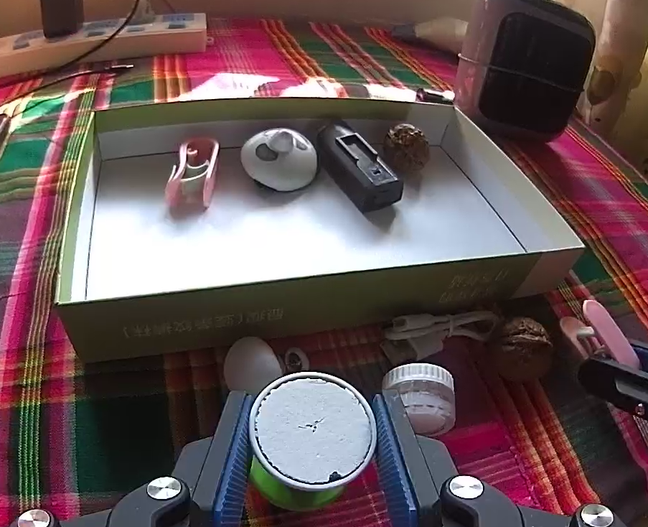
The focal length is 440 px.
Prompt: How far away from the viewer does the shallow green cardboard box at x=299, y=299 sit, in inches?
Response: 6.2 in

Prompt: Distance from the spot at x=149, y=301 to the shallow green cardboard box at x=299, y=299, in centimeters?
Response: 5.3 cm

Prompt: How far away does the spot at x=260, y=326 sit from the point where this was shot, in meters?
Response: 0.163 m

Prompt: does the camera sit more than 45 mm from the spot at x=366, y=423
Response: yes

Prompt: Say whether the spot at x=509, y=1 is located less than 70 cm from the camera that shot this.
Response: yes

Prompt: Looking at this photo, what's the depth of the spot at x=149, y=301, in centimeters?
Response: 13.5 cm

